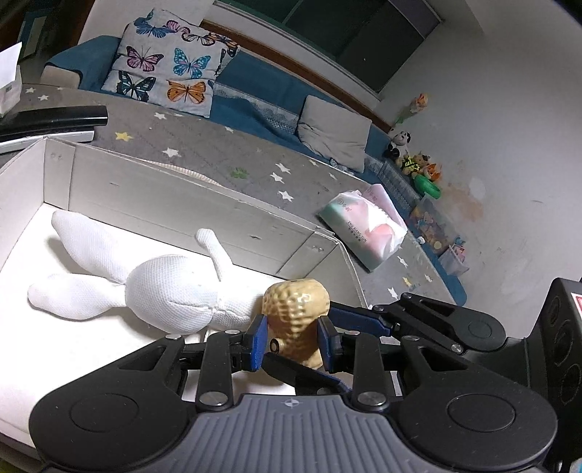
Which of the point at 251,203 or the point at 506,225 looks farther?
the point at 506,225

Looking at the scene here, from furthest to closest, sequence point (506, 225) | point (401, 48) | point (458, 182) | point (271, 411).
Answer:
point (401, 48) > point (458, 182) > point (506, 225) > point (271, 411)

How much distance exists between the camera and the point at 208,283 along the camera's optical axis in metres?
0.168

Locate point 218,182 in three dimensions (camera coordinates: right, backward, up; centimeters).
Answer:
(-9.9, -33.8, 9.6)

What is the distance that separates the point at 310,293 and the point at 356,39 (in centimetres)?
301.8

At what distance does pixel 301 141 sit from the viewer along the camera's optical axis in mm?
1802

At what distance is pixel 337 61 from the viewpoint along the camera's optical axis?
2.243 meters

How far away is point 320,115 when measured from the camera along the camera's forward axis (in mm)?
1776

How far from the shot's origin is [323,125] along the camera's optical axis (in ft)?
5.938

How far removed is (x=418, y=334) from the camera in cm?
15.7

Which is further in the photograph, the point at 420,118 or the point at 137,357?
the point at 420,118

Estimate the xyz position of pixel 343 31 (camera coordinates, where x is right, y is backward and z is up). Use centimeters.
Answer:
(49.4, -198.2, 224.0)

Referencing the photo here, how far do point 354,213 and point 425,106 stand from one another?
8.304ft

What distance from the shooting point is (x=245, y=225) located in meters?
0.226

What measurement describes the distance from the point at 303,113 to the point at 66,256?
1952mm

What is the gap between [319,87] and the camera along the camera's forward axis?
2027 millimetres

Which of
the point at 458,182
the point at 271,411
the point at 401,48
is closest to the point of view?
the point at 271,411

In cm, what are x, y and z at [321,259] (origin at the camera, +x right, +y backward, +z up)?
(2.7, -26.5, -0.4)

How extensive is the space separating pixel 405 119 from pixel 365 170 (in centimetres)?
87.7

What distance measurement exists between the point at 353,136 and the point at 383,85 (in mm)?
1357

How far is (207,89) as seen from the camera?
1.220 metres

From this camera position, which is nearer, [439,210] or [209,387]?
[209,387]

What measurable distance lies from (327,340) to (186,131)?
0.401 meters
